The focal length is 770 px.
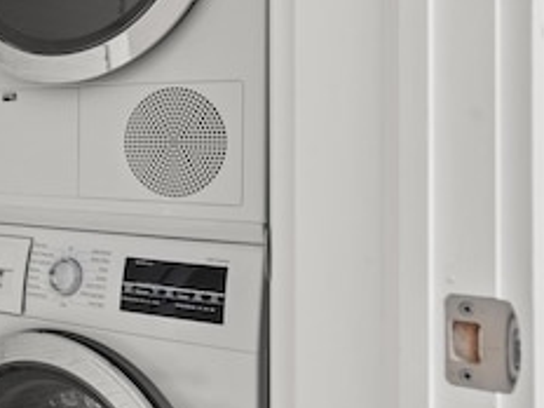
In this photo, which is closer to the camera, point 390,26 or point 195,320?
point 390,26

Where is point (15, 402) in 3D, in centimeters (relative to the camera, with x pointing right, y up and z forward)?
(-44, -35, 129)

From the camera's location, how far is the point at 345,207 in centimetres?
85

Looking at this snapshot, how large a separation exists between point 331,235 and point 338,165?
0.25ft

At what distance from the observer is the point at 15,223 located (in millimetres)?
1294

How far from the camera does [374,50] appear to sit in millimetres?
831

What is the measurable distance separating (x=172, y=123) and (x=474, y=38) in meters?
0.53

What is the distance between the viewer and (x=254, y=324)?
112 cm

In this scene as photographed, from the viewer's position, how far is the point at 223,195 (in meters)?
1.14

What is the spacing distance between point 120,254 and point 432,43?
0.63 metres

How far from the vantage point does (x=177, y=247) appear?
3.86 feet

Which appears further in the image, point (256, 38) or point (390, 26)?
point (256, 38)

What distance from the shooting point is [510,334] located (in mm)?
760

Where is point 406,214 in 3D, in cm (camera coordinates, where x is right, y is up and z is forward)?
(12, -1, 79)

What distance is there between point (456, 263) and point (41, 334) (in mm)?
698

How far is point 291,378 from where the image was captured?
2.96 ft

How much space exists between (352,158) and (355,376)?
23cm

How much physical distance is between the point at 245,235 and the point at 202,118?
18cm

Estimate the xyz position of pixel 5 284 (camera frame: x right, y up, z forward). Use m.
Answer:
(-0.45, -0.14, 1.26)

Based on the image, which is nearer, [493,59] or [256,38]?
[493,59]

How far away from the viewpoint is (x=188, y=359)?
3.77 ft
